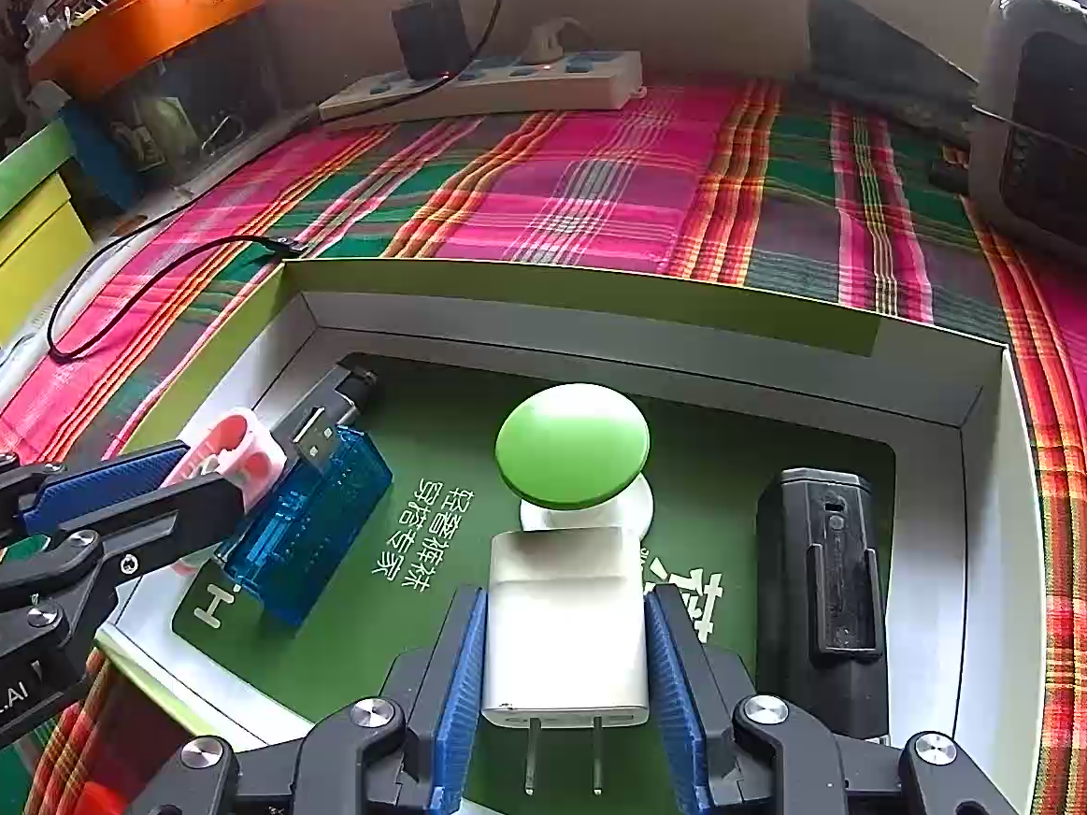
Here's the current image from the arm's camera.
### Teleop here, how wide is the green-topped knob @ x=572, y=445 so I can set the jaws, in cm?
Probably around 3.4cm.

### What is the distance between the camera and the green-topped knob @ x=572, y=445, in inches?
That's 4.9in.

